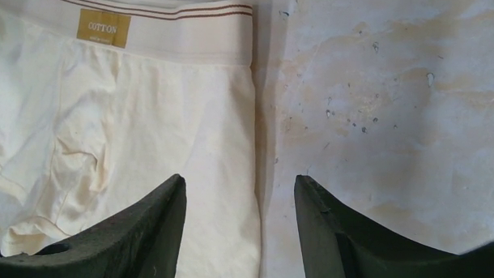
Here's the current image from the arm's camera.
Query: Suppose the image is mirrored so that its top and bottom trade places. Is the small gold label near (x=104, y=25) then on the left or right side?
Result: left
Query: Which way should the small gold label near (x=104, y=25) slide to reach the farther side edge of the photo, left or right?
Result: right
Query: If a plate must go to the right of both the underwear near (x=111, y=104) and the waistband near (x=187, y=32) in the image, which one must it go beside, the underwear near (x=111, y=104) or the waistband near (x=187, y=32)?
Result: the waistband
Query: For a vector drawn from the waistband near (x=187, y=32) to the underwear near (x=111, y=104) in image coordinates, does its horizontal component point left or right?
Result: left
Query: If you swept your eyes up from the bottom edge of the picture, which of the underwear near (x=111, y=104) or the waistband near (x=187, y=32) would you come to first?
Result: the underwear
